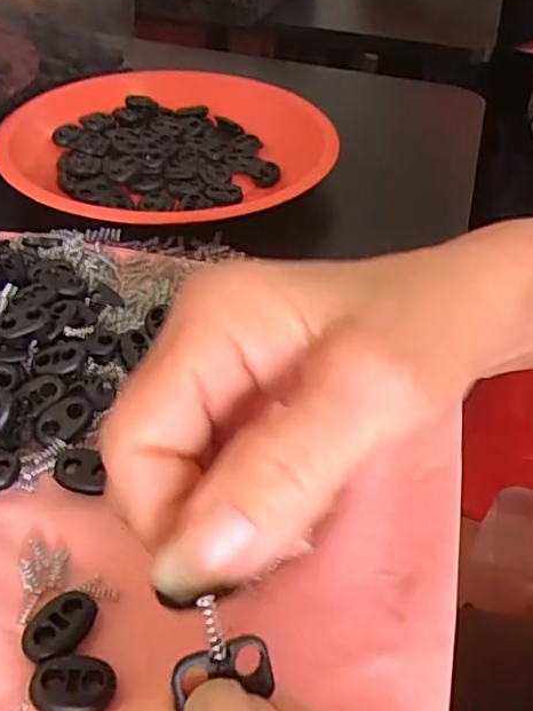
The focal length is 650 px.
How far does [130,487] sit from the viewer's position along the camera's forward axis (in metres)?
0.148

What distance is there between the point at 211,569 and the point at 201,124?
35.0 cm

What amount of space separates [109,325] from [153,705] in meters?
0.183

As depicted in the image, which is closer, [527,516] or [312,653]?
[312,653]

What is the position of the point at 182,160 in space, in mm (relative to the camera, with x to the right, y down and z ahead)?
(-51, -118, 389)

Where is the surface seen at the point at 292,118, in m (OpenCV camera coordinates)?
(0.017, -0.155, 0.418)

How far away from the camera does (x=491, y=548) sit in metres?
1.095

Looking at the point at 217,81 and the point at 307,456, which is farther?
the point at 217,81

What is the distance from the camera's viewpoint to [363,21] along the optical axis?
933 mm

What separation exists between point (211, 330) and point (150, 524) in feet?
0.151

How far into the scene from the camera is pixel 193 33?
24.98 inches

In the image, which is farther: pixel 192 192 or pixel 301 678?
pixel 192 192

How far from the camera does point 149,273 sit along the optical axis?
0.313 meters

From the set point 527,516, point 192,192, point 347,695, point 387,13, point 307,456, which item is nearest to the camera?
point 307,456

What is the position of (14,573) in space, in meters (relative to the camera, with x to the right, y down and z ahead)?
(-0.077, 0.066, 0.203)

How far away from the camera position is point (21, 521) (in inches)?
8.57

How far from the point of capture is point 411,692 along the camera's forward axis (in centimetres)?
18.5

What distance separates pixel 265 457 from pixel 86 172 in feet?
0.941

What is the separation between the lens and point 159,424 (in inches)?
5.87

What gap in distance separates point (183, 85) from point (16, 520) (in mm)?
331

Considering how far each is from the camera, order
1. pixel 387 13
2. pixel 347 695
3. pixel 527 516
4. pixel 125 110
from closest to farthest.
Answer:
pixel 347 695
pixel 125 110
pixel 387 13
pixel 527 516

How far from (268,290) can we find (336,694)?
4.47 inches

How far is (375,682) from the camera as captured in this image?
185 mm
